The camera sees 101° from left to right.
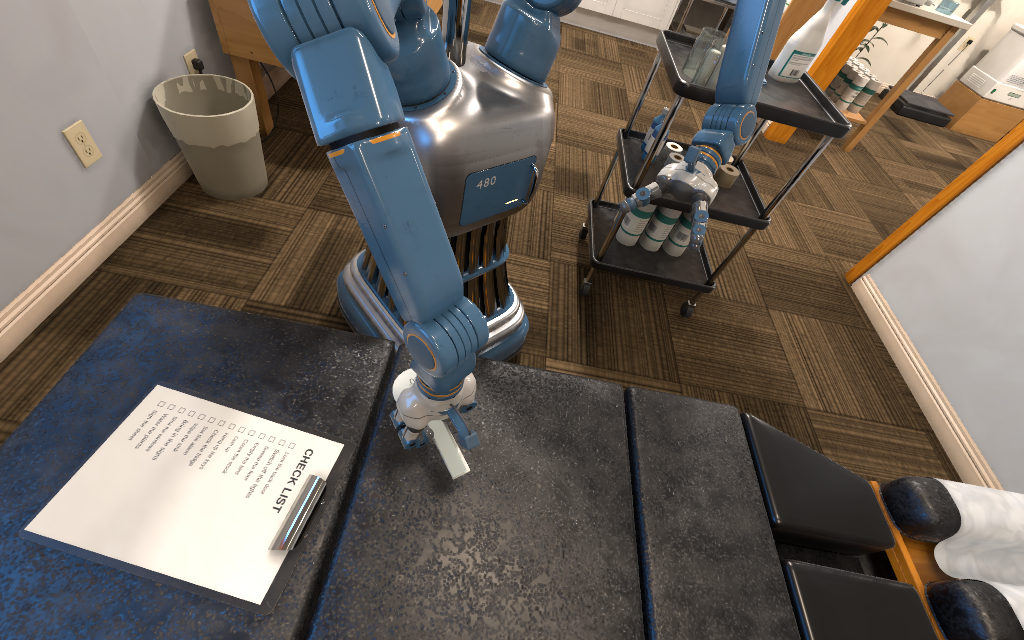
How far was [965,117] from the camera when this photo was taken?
3.984 metres

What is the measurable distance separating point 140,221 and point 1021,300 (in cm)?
302.9

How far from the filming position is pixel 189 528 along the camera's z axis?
547 millimetres

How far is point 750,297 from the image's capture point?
1906mm

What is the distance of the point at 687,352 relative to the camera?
162.4cm

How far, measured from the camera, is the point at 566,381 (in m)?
0.810

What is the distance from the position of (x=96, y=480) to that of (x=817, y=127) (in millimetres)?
1610

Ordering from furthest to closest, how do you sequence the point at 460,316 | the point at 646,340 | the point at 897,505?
the point at 646,340
the point at 897,505
the point at 460,316

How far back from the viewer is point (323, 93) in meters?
0.341

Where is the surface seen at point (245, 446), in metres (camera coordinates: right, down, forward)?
(-0.387, 0.184, 0.620)

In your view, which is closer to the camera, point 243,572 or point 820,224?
point 243,572

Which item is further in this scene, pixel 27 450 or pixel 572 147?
pixel 572 147

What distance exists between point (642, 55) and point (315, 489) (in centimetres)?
412.1

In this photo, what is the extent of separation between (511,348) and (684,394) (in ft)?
2.135

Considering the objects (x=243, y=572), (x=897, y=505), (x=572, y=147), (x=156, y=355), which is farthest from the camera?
(x=572, y=147)

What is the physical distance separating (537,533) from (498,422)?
18.1 cm

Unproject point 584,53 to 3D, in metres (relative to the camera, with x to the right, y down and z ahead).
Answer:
(0.568, -2.089, 3.349)

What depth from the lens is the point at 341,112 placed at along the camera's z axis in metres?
0.342

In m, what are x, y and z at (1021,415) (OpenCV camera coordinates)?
(1.673, 0.314, 1.403)

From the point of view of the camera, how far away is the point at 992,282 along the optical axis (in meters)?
1.555

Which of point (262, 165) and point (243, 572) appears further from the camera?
point (262, 165)

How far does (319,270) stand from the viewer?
4.941ft

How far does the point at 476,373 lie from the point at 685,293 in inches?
52.91
